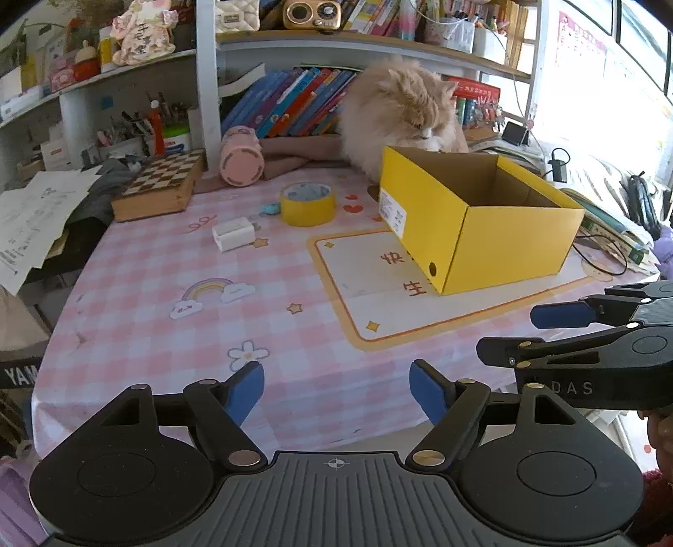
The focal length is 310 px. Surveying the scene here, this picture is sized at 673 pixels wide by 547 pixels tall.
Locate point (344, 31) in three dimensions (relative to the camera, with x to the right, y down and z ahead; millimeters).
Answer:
(14, -639, 581)

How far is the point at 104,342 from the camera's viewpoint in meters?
0.274

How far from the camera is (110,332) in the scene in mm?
287

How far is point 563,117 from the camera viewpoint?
109.0cm

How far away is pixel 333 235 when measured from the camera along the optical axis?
45.0 cm

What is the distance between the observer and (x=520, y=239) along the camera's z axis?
32.8 centimetres

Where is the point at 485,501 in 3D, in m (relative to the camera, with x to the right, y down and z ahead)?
(0.027, 0.039, 0.044)

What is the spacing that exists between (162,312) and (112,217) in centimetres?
34.0

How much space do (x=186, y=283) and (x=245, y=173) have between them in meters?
0.298

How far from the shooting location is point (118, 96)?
2.161ft

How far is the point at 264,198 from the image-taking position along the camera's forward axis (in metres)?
0.542

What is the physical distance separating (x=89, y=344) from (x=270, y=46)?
77.3cm

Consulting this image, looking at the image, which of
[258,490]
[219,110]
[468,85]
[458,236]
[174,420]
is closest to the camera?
[258,490]

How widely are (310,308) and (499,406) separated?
26.6cm

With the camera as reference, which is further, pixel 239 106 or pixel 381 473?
pixel 239 106

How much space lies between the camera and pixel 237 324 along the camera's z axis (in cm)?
31.1

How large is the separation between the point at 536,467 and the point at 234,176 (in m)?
0.618

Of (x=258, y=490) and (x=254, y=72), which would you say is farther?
(x=254, y=72)

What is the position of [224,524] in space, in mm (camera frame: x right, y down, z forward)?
(-20, 40, 40)

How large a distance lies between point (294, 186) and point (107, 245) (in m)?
0.335

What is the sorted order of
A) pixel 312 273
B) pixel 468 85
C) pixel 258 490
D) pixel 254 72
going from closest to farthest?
pixel 258 490 → pixel 312 273 → pixel 254 72 → pixel 468 85

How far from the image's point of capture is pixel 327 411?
0.303 m

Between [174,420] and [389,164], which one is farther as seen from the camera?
[389,164]
